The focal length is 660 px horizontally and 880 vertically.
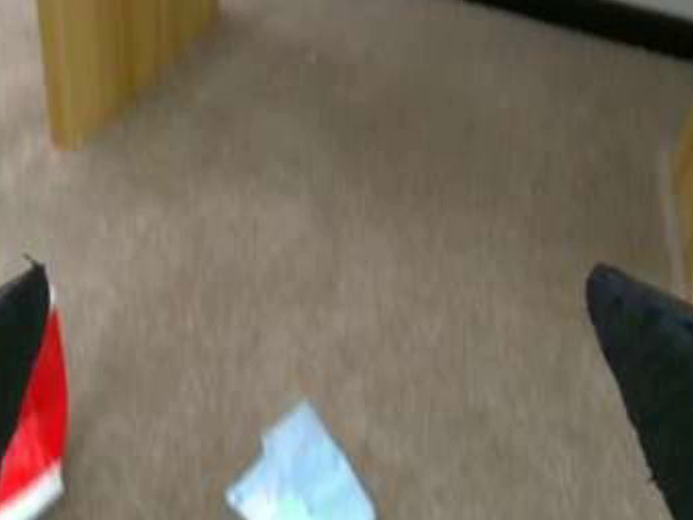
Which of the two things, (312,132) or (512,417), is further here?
(312,132)

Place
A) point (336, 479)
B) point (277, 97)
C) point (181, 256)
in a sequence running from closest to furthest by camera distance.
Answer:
point (336, 479), point (181, 256), point (277, 97)

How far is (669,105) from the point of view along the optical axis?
0.98m

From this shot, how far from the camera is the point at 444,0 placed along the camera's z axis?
3.740ft

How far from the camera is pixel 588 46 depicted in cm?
108.2

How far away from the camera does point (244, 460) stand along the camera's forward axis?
1.620ft

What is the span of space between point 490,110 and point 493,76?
0.08m

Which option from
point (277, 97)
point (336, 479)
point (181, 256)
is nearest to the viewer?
point (336, 479)

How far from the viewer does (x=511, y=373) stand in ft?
1.95

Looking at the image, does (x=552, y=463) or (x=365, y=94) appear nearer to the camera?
(x=552, y=463)

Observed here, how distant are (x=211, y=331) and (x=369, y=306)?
151 mm

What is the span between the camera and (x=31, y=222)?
636 mm

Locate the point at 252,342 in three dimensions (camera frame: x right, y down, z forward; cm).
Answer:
(-8.5, 5.5, 57.6)

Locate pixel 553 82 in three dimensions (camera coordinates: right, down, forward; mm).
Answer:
(292, -191, 983)

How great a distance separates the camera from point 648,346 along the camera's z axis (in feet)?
0.36

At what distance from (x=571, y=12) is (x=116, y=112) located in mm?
733

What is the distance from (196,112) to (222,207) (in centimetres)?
16.1

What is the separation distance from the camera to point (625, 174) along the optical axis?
2.771ft

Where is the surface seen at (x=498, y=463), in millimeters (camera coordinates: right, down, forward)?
(118, 121, 529)

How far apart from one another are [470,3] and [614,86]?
26.7cm

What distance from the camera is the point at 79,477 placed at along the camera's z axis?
46.2cm

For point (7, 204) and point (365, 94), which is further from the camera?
point (365, 94)

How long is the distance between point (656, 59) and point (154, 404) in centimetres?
90.7
